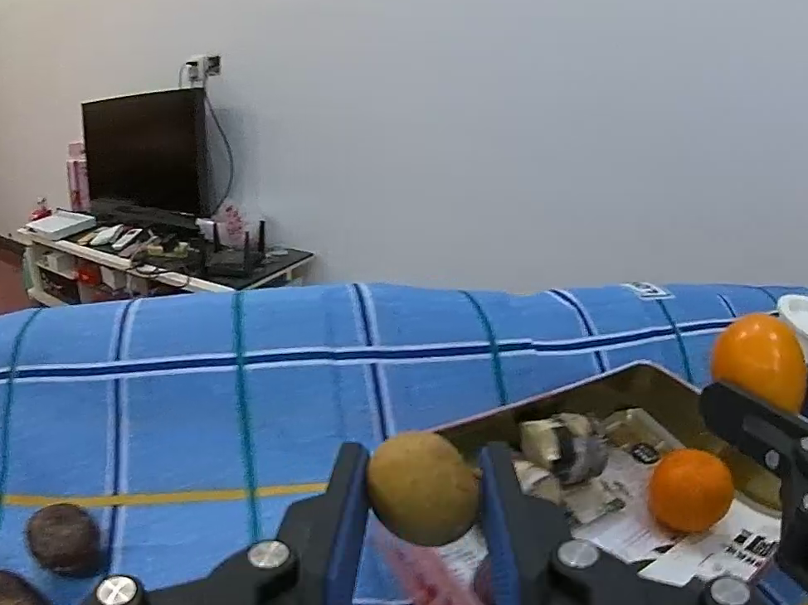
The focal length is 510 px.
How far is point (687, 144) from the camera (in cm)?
103.0
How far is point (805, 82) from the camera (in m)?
0.83
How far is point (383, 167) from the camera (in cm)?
138.7
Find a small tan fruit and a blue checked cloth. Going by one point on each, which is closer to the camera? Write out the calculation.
Small tan fruit: at (421, 484), depth ≈ 10.6 cm
Blue checked cloth: at (108, 406), depth ≈ 25.4 cm
Compare the depths: 10.6 < 25.4
Closer to the camera: small tan fruit
